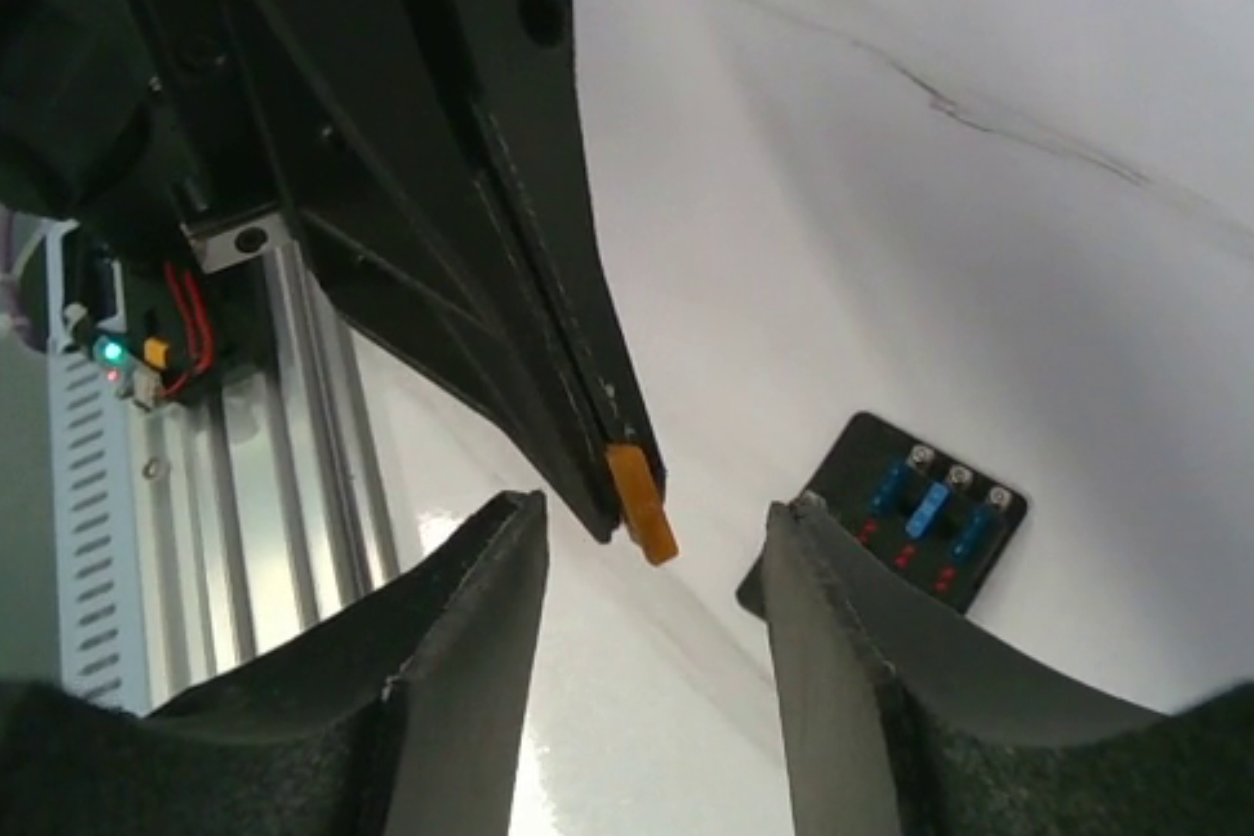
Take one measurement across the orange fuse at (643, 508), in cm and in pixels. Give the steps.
Real span ≈ 2.0 cm
Opposite edges: (622, 442), (660, 563)
Apparent span = √((660 − 622)² + (563 − 442)²) = 127 px
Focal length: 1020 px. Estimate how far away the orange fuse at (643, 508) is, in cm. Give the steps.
Depth = focal length × real span / apparent span = 1020 × 2.0 / 127 = 16.1 cm
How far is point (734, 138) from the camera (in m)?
0.450
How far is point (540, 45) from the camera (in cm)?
15.7
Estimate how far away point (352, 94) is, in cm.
14.5
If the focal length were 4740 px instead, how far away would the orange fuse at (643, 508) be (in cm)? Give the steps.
Depth = focal length × real span / apparent span = 4740 × 2.0 / 127 = 74.6 cm
